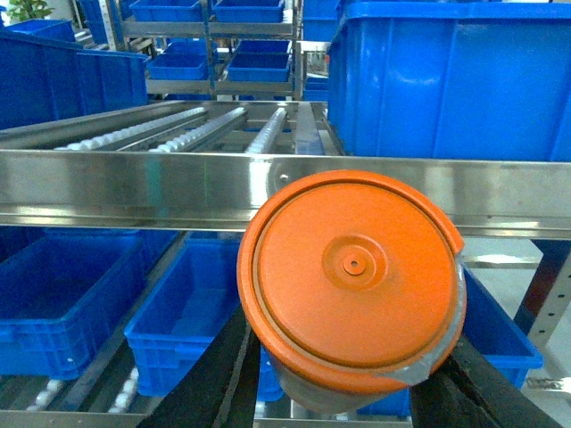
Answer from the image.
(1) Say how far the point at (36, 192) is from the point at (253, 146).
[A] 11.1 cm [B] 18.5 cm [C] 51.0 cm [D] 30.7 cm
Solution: [D] 30.7 cm
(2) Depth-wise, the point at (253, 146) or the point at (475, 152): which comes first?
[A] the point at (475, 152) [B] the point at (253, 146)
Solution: [A] the point at (475, 152)
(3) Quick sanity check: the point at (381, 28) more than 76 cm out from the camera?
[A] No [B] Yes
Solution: [A] No
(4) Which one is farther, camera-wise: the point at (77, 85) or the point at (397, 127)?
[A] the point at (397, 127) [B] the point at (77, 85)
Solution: [B] the point at (77, 85)
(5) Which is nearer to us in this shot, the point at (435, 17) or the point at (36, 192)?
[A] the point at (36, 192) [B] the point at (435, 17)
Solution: [B] the point at (435, 17)
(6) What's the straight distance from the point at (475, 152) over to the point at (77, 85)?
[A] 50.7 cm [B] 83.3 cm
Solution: [B] 83.3 cm
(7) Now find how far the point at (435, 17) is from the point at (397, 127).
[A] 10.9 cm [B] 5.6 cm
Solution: [A] 10.9 cm
